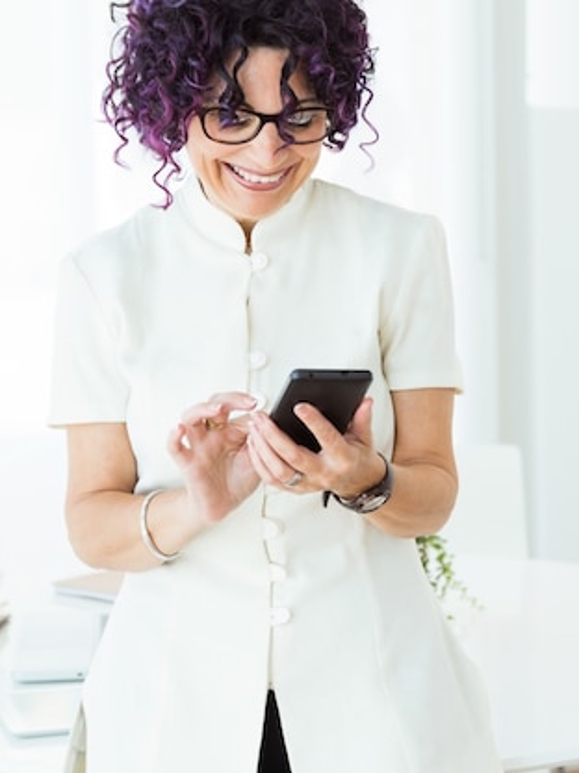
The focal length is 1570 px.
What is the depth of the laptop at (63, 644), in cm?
215.6
